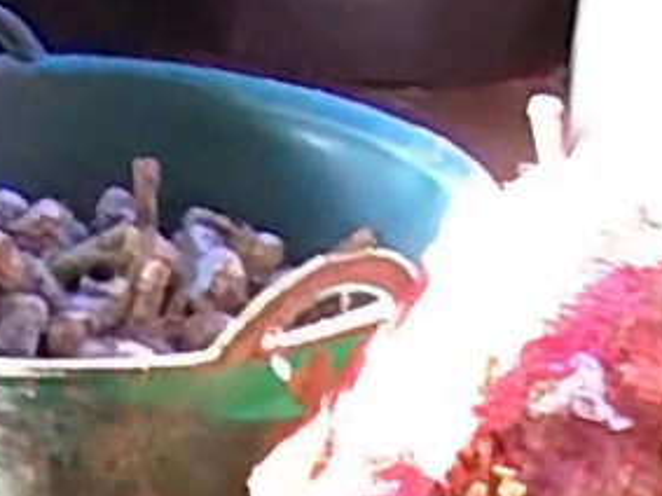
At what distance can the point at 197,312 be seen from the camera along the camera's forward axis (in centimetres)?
94.4

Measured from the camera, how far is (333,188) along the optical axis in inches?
42.42

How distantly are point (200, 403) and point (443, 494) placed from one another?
17.3 cm

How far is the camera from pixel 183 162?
111.3cm

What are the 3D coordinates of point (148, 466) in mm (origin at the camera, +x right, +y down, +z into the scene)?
(-103, 124, 759)

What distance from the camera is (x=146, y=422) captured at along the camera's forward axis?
2.379ft

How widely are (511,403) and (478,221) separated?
1.497ft

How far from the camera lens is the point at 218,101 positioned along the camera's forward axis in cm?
110.7

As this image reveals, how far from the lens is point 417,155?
3.447 feet

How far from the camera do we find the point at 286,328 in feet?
2.354

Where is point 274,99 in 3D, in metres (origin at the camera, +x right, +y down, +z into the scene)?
(-0.046, -0.121, 1.114)

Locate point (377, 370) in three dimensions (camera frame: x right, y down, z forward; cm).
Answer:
(3.7, 9.8, 108.6)

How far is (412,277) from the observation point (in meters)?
0.745

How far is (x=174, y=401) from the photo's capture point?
0.716m
